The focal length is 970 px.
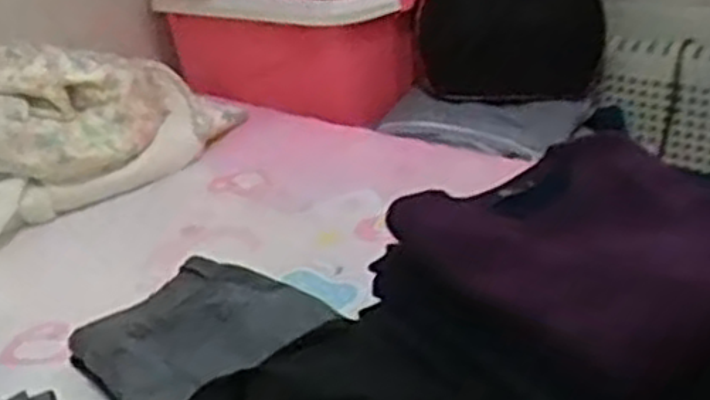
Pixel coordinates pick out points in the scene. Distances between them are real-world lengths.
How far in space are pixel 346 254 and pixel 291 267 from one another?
0.250ft

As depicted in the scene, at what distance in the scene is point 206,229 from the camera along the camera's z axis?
142.0 cm

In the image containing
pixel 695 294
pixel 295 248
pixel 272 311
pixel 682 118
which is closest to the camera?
pixel 695 294

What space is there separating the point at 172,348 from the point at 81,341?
0.407ft

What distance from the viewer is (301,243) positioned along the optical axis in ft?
4.428

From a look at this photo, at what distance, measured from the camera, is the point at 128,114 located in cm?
156.8

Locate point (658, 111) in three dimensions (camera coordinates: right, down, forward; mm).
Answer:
(535, -156, 1747)

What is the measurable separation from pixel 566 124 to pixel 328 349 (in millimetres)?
1025

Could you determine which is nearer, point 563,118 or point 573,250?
point 573,250

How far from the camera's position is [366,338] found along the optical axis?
36.37 inches

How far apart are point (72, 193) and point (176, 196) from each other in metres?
0.160

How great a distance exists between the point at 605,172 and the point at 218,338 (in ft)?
1.435

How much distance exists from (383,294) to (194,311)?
0.723ft

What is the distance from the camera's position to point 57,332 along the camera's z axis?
3.812 feet

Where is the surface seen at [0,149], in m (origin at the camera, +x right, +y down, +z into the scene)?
(-0.526, -0.075, 1.436)

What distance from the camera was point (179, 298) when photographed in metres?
1.114

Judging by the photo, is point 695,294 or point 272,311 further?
point 272,311

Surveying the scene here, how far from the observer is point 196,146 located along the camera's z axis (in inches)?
66.35

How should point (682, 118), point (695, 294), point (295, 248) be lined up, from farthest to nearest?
point (682, 118) → point (295, 248) → point (695, 294)

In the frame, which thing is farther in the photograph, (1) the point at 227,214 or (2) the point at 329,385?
(1) the point at 227,214

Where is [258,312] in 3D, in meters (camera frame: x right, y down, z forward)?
(-0.106, 0.124, 1.065)

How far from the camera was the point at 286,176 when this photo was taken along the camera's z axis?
1554 millimetres

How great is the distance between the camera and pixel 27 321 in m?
1.344
